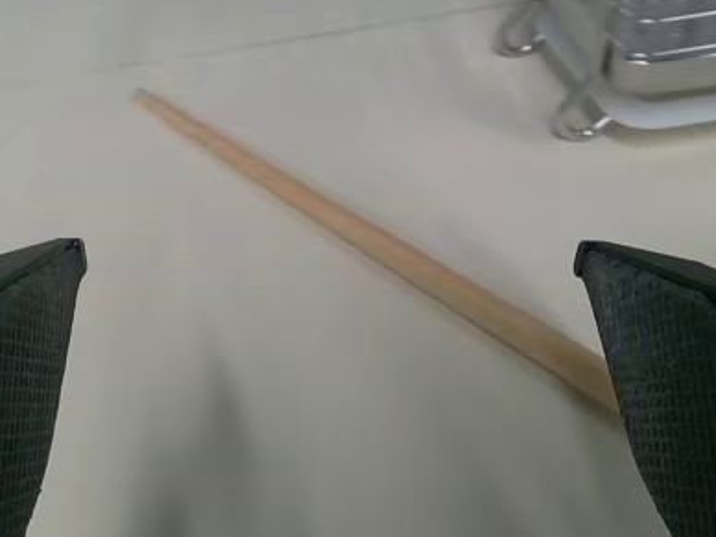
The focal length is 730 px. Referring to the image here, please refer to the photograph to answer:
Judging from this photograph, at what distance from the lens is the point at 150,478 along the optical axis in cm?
14.3

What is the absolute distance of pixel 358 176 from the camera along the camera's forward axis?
8.47 inches

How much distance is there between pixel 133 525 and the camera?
136 mm

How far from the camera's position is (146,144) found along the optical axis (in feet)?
0.770

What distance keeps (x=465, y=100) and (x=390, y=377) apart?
12.0cm

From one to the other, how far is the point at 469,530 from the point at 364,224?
87 mm

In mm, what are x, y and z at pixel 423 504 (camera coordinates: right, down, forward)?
(12, 43, 139)

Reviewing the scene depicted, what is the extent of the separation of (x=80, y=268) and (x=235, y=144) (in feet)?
0.451

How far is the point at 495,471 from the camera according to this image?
0.143m

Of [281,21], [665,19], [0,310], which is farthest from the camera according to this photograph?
[281,21]

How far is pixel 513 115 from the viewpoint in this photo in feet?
0.778

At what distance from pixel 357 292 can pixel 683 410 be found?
10.2 cm

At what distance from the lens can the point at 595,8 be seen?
8.28 inches

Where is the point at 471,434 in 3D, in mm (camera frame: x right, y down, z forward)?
(22, 32, 149)

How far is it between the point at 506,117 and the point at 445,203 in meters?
0.050

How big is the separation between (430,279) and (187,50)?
16.5 cm

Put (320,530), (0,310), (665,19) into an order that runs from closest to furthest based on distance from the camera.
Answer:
1. (0,310)
2. (320,530)
3. (665,19)

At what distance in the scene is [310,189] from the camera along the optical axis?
0.688 ft

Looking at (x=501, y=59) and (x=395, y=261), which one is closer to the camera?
(x=395, y=261)

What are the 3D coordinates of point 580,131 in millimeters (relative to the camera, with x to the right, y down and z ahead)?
(66, -41, 226)

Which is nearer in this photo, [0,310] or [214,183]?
[0,310]

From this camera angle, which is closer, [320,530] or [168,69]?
[320,530]

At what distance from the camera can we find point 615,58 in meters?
0.213
